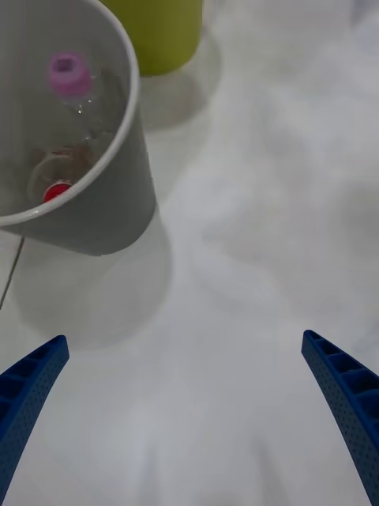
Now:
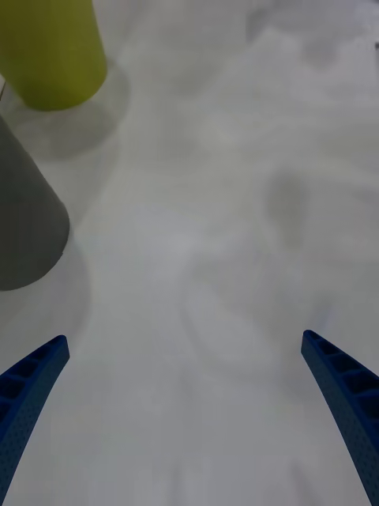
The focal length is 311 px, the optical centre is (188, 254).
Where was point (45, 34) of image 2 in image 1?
[163, 3]
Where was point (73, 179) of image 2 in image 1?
[160, 154]
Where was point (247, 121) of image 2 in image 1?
[340, 117]
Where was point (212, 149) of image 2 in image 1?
[302, 143]
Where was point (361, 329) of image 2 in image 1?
out of view
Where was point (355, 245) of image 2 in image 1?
out of view
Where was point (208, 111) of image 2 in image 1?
[302, 100]
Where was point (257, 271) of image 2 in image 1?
[332, 272]
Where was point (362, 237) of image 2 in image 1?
out of view
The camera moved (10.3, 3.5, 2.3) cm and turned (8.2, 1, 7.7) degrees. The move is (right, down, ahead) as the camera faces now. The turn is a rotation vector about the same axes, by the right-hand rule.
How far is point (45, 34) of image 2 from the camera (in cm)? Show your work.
Match in image 1: (163, 3)
Lens distortion: small
Corrected for the turn = (163, 3) rotated by (-8.2, -1, -7.7) degrees = (133, 74)
Disparity in x = 133 - 45 = 88 px
Pixels from centre = 133 - 188 = -55 px
Depth = (focal length * move right - pixels from centre * move ahead) / disparity = (311 * 10.3 - (-55) * 2.3) / 88 = (3203.3 - (-126.5)) / 88 = 3329.8 / 88 = 37.8 cm
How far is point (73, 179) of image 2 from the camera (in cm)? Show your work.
Match in image 1: (160, 154)
Lens distortion: small
Corrected for the turn = (160, 154) rotated by (-8.2, -1, -7.7) degrees = (146, 206)
Disparity in x = 146 - 73 = 73 px
Pixels from centre = 146 - 188 = -42 px
Depth = (focal length * move right - pixels from centre * move ahead) / disparity = (311 * 10.3 - (-42) * 2.3) / 73 = (3203.3 - (-96.6)) / 73 = 3299.9 / 73 = 45.2 cm
